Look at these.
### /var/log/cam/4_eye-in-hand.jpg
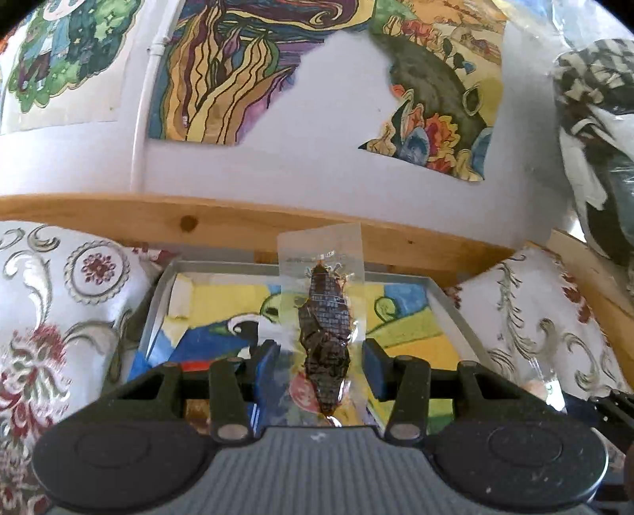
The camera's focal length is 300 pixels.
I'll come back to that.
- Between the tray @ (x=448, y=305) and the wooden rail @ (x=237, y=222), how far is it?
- 290 millimetres
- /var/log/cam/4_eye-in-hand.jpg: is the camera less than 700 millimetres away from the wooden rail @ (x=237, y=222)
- Yes
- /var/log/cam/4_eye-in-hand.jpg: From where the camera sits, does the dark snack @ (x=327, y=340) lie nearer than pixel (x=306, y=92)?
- Yes
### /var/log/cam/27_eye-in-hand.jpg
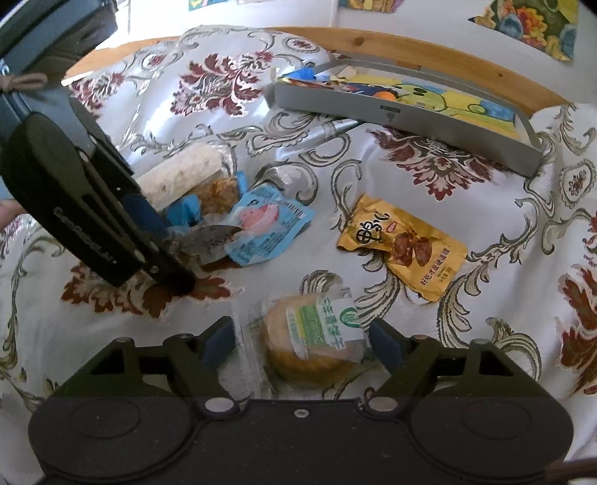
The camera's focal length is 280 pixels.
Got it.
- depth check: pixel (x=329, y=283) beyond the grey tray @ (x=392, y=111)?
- No
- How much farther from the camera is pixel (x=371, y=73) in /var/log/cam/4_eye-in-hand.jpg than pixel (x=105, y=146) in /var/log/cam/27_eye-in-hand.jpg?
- 190 millimetres
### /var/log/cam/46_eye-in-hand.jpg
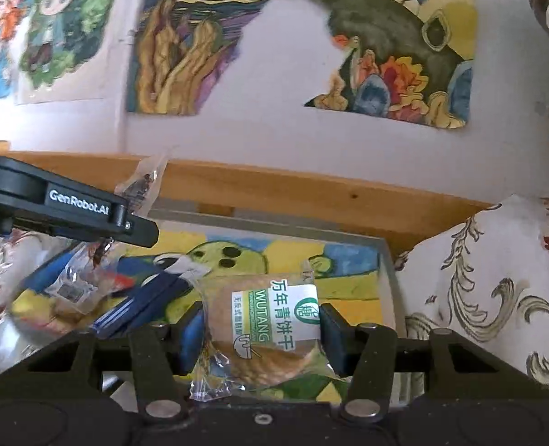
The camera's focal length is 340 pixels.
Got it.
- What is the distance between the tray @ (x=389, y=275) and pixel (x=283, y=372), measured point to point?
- 262 millimetres
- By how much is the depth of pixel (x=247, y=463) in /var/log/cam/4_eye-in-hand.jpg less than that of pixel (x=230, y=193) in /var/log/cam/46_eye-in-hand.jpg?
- 393 millimetres
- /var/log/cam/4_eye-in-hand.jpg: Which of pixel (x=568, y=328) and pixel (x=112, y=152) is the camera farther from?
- Pixel (x=112, y=152)
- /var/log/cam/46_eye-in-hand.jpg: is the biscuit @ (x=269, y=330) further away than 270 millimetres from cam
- No
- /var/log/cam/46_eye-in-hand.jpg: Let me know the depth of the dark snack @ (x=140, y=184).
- 242 millimetres
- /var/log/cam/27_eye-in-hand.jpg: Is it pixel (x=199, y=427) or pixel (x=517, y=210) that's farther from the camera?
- Pixel (x=517, y=210)
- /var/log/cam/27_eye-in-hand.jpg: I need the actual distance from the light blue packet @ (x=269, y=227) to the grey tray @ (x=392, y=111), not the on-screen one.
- 198 millimetres
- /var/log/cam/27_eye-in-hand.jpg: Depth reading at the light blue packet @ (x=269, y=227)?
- 226 millimetres
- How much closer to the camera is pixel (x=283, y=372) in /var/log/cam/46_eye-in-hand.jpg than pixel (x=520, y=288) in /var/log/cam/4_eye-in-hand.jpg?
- 211 millimetres
